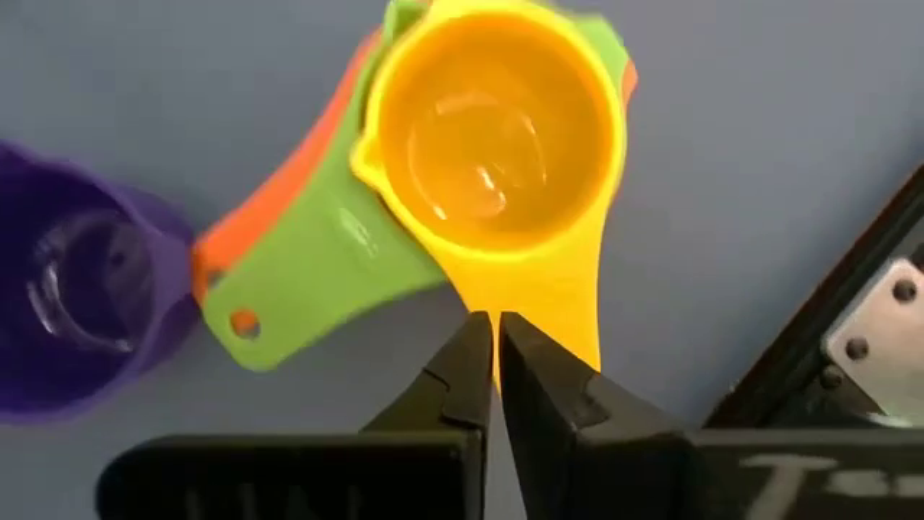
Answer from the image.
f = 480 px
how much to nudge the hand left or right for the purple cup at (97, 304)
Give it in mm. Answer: Maybe 157 millimeters to the left.
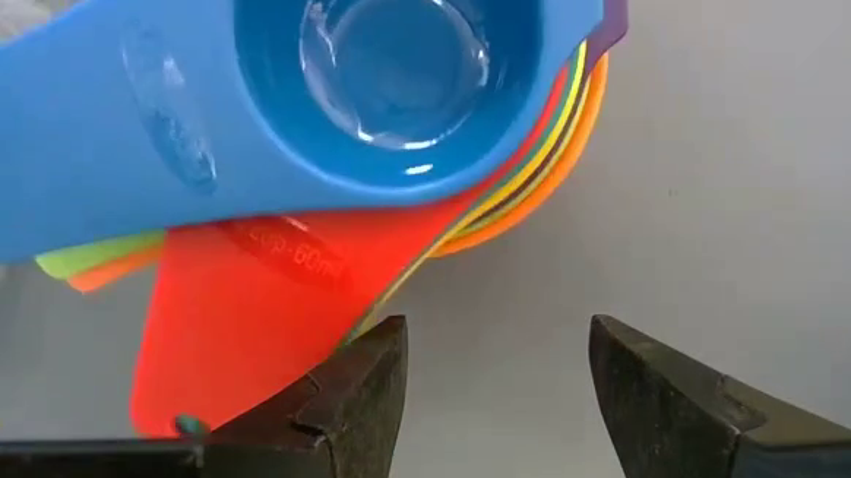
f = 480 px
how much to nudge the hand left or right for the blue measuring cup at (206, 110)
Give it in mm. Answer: Maybe 52 millimeters to the left.
